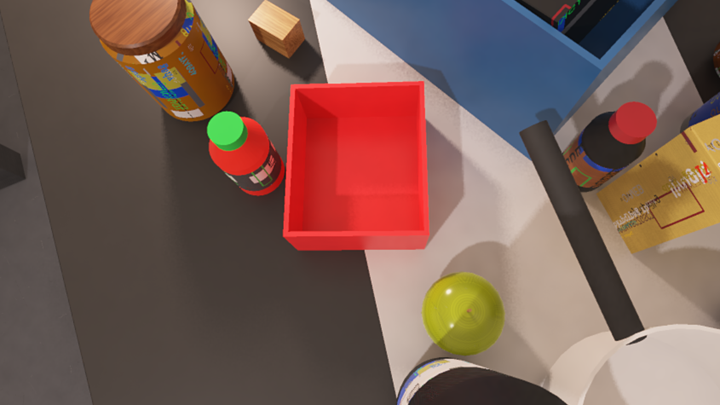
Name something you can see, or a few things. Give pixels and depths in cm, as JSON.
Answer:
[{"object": "bin", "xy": [357, 167], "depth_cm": 48.8}, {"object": "bottle", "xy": [244, 153], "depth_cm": 41.1}, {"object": "block", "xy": [277, 28], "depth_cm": 50.4}]

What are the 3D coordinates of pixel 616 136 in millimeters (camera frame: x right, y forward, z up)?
(200, 375, 51)

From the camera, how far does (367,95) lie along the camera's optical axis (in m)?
0.457

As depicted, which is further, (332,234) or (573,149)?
(573,149)

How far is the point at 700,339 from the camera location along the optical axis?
14.62 inches

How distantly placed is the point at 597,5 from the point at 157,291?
0.456m

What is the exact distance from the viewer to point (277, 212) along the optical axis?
485 mm

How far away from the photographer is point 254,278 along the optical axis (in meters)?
0.469

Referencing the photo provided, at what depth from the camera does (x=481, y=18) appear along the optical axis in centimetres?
36.9

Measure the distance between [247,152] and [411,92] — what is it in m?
0.162

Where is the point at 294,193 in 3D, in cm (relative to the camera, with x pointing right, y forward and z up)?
(-6.0, 43.7, 0.8)

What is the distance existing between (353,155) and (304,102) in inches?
2.82

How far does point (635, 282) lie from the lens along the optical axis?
1.453 feet

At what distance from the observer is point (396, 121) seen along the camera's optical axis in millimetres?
499

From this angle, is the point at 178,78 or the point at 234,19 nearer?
the point at 178,78

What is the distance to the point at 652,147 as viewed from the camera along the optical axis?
1.564ft

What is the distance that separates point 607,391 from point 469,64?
0.309 m

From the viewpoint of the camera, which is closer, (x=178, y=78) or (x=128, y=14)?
(x=128, y=14)
